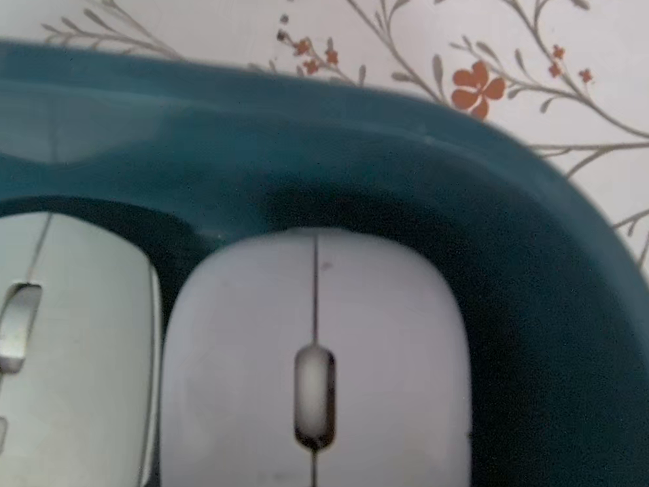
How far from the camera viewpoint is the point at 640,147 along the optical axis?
0.138m

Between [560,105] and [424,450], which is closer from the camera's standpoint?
[424,450]

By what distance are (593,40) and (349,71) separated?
7.7 cm

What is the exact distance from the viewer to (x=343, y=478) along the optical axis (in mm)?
74

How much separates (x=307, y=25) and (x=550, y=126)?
7.7cm

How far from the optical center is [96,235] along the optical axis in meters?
0.102

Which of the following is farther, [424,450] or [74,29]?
[74,29]

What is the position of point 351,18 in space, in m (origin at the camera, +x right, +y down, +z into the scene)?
(0.008, -0.059, 0.127)

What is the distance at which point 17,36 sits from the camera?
114 mm

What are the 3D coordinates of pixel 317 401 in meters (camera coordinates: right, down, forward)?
(-0.001, 0.026, 0.076)

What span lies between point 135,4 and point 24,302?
7.8 cm

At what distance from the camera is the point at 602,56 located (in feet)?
0.450

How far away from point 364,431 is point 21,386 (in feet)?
0.226

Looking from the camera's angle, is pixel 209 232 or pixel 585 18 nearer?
pixel 209 232

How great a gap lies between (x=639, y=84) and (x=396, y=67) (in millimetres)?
77

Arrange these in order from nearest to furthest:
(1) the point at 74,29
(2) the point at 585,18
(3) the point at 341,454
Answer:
(3) the point at 341,454
(1) the point at 74,29
(2) the point at 585,18

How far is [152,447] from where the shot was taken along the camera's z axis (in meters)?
0.088

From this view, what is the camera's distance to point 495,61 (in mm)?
132

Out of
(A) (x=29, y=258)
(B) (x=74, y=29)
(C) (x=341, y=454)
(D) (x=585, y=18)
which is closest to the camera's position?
(C) (x=341, y=454)

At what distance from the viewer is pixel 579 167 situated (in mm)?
135

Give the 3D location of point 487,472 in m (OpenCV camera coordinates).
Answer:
(0.037, 0.048, 0.099)

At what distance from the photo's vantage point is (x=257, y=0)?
123 mm
